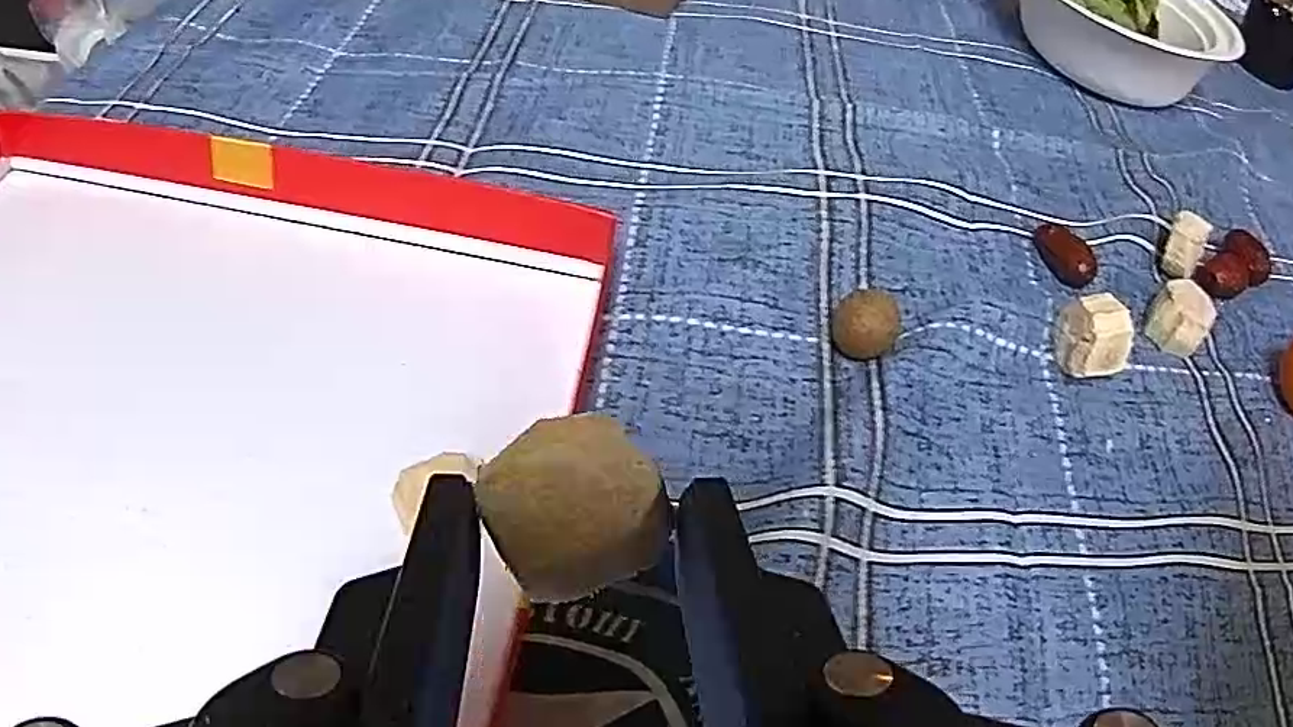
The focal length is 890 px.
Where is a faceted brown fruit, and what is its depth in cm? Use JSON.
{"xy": [569, 504], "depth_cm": 11.5}
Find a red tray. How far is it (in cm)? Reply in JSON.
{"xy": [320, 183], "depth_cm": 30.5}
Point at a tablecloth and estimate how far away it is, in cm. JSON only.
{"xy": [1059, 585], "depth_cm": 21.4}
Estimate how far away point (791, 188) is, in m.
0.337
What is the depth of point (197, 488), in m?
0.228
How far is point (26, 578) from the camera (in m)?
0.199
